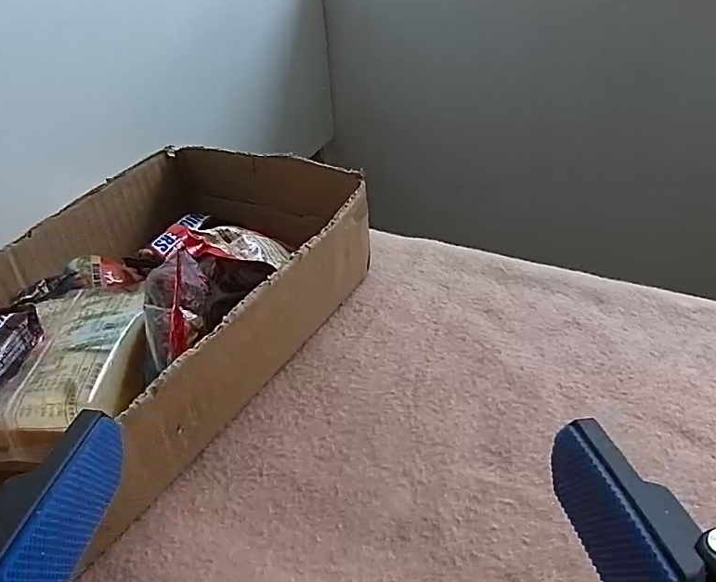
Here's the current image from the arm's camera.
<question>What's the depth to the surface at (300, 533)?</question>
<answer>9 in</answer>
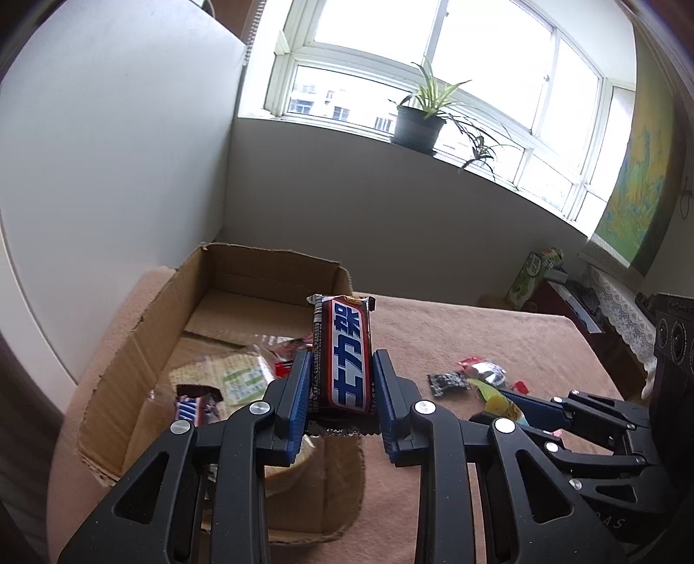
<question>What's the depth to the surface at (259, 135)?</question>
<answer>22 in</answer>
